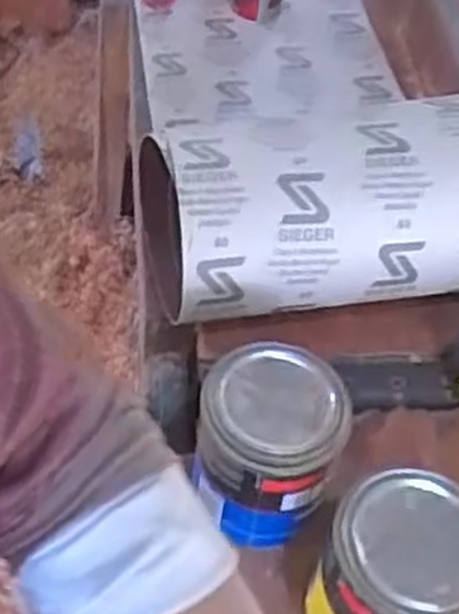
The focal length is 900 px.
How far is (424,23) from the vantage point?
3.367ft

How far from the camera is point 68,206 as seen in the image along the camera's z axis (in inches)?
68.28

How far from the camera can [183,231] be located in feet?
2.37

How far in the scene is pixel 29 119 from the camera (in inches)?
71.76

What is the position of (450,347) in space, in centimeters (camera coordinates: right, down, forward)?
(19.7, 3.5, 82.3)

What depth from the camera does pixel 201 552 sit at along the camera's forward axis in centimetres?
38.8

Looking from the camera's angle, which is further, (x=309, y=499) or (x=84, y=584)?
(x=309, y=499)

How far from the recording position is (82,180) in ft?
5.84

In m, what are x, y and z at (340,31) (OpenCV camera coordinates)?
(0.142, -0.350, 1.124)

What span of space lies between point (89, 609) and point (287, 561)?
0.36m

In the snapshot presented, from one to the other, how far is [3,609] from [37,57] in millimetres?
1092

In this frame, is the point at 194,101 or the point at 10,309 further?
the point at 194,101

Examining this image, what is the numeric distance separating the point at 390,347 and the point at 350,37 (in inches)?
18.20

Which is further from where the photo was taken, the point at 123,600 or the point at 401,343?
the point at 401,343

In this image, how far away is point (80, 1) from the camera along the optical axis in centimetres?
201.0

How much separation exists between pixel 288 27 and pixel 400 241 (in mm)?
445

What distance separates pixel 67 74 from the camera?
1.97m

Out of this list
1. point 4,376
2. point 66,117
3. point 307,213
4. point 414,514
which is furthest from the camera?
point 66,117

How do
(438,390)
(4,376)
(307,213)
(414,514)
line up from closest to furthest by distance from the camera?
(4,376) → (414,514) → (307,213) → (438,390)

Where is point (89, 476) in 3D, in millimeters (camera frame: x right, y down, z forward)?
(-57, 69, 373)

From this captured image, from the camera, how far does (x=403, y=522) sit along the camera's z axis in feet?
2.01

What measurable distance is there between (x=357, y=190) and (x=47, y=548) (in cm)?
46.8

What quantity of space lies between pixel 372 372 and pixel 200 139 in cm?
26.7
